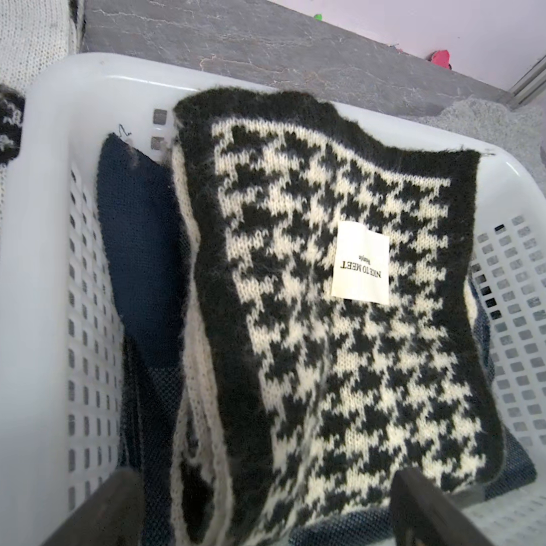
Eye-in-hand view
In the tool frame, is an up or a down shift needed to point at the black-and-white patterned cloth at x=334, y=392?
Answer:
down
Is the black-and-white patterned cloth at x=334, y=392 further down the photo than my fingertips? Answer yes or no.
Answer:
no
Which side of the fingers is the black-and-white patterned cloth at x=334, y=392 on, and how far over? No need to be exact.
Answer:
right by 4 centimeters
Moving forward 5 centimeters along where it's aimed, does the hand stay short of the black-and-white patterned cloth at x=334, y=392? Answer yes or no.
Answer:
yes
